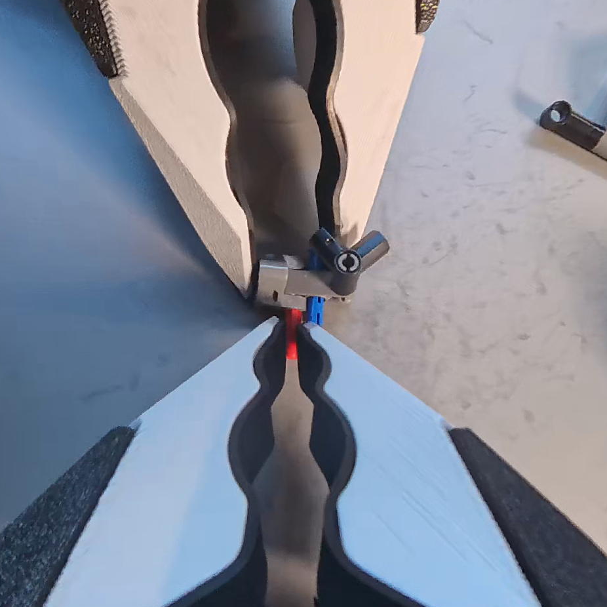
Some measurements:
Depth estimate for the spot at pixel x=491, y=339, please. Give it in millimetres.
163 millimetres, roughly.
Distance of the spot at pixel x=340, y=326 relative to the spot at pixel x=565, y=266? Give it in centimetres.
roughly 7.7 centimetres
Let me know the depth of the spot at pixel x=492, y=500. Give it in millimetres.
Roughly 77 millimetres.
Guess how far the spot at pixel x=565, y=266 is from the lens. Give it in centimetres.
The camera is 17.4 centimetres from the spot at pixel x=565, y=266.
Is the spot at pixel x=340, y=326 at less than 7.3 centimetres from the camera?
No.
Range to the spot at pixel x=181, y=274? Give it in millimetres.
The depth is 162 millimetres.
